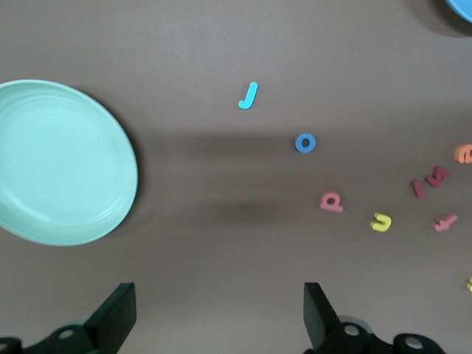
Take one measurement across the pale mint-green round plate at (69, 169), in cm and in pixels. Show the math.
Actual size ≈ 19.1 cm
Opposite edges: (68, 87), (68, 245)
Size in the image = 245 - 87 = 158 px
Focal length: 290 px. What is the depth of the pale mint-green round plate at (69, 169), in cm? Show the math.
Depth = focal length * actual size / size in the image = 290 * 19.1 / 158 = 35.1 cm
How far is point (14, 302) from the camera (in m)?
0.407
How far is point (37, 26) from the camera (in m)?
0.304
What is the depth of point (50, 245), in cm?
38.3
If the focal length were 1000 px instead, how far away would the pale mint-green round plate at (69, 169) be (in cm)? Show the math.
Depth = focal length * actual size / size in the image = 1000 * 19.1 / 158 = 120.9 cm
